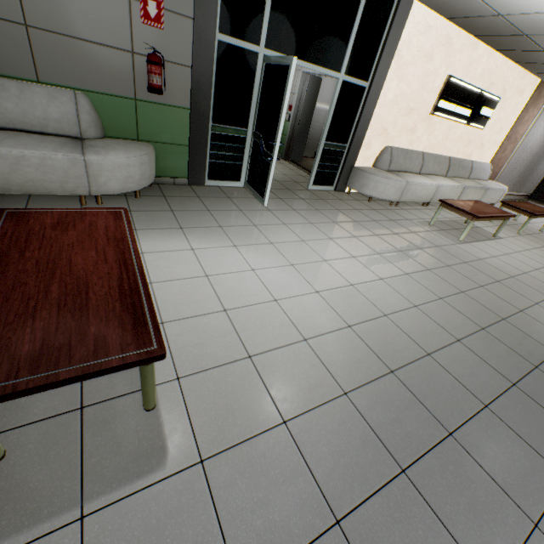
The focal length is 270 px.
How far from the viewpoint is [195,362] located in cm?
183

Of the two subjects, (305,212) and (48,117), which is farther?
(305,212)

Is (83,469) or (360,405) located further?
(360,405)

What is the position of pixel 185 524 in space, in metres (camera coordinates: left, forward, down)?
(0.37, 1.17, 1.09)

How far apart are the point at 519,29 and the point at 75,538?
8045mm

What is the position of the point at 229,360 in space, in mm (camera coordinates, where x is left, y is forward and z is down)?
(293, 1896, 619)

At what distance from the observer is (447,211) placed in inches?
270

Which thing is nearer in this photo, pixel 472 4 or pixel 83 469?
pixel 83 469

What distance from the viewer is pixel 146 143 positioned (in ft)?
12.7

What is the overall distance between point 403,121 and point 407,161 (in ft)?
2.92

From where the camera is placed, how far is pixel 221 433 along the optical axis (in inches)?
59.1

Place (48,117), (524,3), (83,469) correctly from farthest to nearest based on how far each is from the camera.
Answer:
1. (524,3)
2. (48,117)
3. (83,469)

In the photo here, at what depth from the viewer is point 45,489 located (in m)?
1.17

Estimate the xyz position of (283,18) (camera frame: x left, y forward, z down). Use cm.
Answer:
(-16, 390, -364)

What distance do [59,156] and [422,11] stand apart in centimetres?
619

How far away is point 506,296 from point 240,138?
15.0ft

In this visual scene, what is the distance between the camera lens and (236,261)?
9.69 feet

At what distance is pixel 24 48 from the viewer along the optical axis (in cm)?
293

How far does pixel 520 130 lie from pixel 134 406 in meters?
12.0

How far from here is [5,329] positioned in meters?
1.17

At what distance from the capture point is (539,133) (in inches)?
345

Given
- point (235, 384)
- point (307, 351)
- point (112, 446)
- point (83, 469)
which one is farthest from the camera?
point (307, 351)

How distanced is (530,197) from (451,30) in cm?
961
